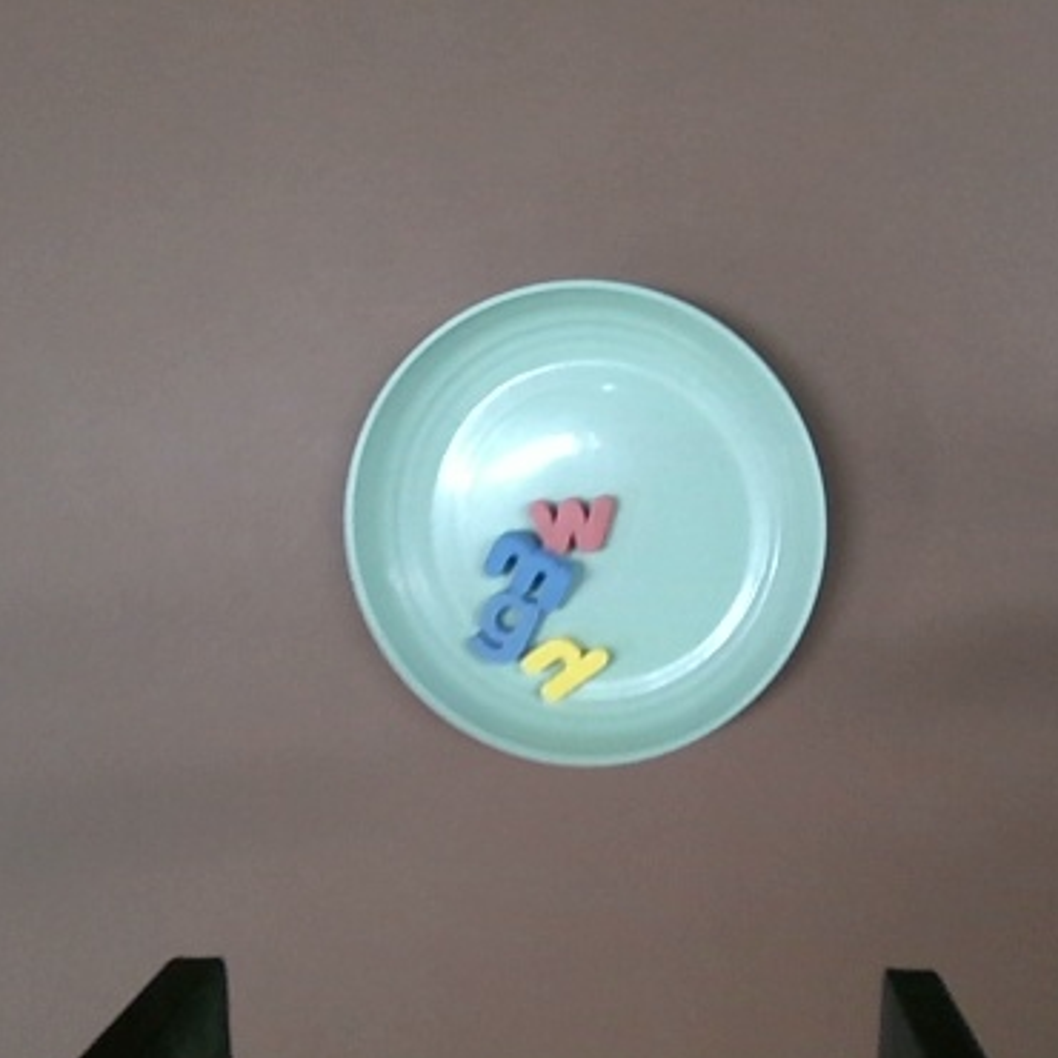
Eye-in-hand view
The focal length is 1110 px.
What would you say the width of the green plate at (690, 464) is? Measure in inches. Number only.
7.8
